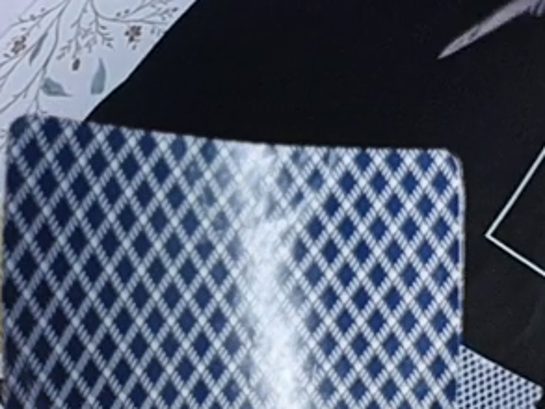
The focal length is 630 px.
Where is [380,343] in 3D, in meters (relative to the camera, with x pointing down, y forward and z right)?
(0.018, 0.079, 0.014)

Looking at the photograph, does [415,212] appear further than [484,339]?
No

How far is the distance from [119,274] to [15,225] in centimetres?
1.3

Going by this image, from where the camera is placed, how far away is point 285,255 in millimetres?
78

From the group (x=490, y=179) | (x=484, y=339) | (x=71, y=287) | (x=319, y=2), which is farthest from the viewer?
(x=319, y=2)

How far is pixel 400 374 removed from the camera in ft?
0.261

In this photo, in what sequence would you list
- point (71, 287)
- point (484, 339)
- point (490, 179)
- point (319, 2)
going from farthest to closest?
point (319, 2) > point (490, 179) > point (484, 339) > point (71, 287)

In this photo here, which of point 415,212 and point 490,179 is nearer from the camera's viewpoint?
point 415,212

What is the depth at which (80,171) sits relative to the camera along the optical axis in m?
0.072

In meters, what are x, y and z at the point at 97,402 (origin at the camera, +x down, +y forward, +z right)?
(0.024, 0.071, -0.020)

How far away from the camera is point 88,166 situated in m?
0.072

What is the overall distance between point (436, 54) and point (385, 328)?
0.984 feet

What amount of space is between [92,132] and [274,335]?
0.033 m

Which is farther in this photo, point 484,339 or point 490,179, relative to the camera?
point 490,179

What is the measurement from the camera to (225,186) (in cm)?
7.7

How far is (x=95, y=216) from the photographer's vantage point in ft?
0.237

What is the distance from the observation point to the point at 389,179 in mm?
81

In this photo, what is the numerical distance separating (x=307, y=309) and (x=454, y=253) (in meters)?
0.022

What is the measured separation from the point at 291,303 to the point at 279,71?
0.314 metres

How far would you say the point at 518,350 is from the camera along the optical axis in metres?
0.284

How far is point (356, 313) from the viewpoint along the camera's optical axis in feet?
0.259

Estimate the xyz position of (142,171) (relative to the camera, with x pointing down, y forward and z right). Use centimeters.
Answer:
(-0.4, 7.4, -1.5)

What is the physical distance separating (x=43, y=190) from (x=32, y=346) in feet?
0.060
